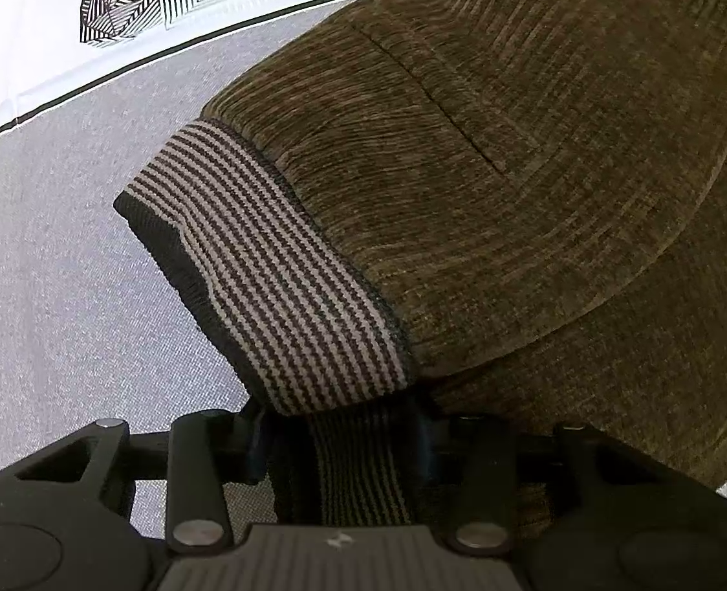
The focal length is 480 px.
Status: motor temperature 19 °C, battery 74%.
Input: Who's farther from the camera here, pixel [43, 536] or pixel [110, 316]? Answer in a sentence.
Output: That's pixel [110, 316].
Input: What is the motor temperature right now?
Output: The motor temperature is 19 °C.
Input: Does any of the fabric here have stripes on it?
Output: Yes, there is a striped band on the brown garment.
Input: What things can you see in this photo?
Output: A brown ribbed garment, a grey surface, a white patterned item and a black gripper
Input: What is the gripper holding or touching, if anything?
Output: Possibly the garment's striped band; contact isn't clear
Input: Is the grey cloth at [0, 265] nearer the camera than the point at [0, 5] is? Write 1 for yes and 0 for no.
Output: 1
